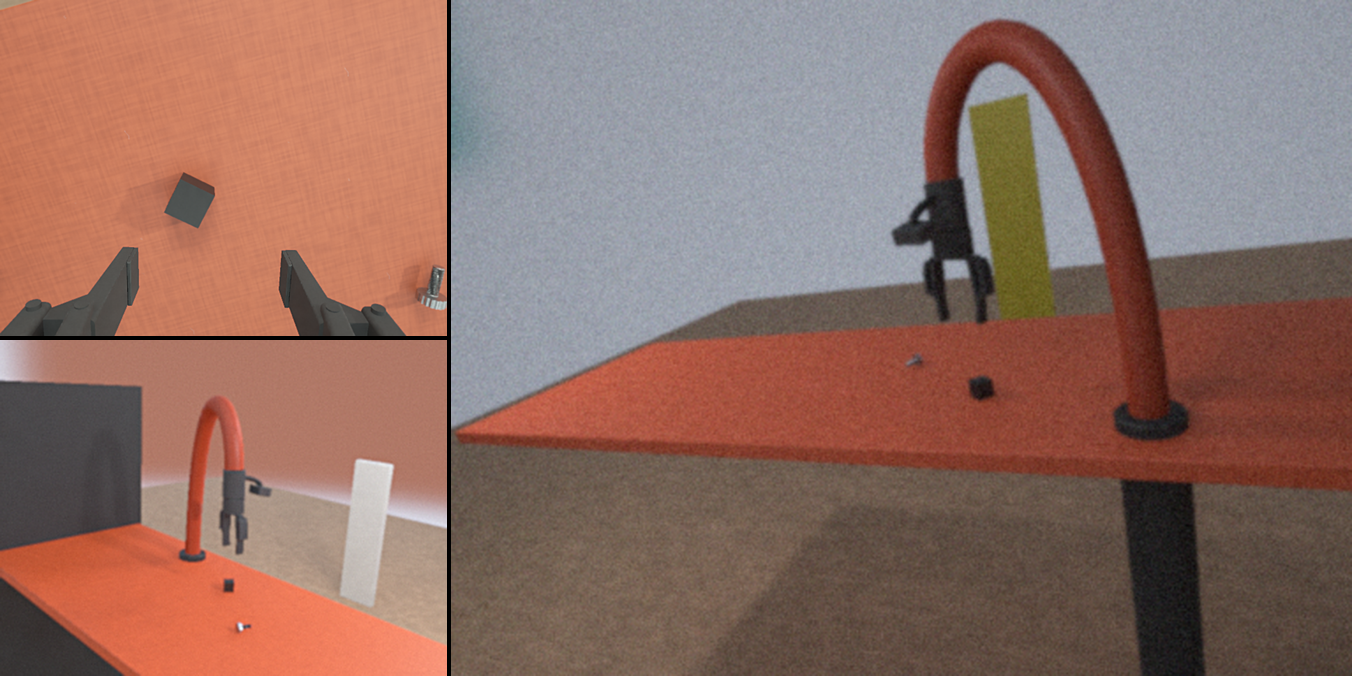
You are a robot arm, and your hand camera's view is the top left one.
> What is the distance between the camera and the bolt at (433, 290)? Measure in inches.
11.3 in
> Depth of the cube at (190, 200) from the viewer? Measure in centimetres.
25.0 cm
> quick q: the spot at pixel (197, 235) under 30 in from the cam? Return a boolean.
True
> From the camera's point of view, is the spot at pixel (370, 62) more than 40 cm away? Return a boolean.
False
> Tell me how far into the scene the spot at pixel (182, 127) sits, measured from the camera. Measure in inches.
10.6 in
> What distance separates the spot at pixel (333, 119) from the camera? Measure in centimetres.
27.3 cm
